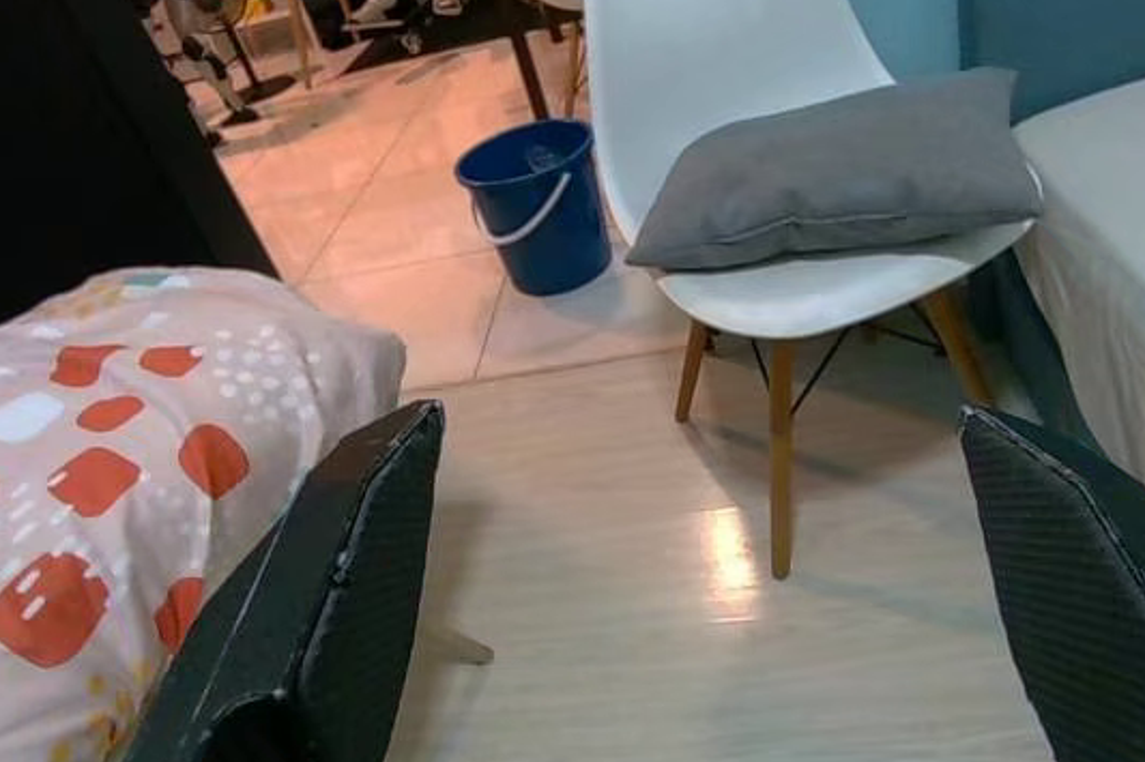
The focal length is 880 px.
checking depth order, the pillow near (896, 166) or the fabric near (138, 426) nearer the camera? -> The fabric
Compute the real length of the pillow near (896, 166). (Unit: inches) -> 14.2 in
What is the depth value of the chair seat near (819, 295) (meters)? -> 0.846 m
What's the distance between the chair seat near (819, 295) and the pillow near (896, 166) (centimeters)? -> 14.1 cm
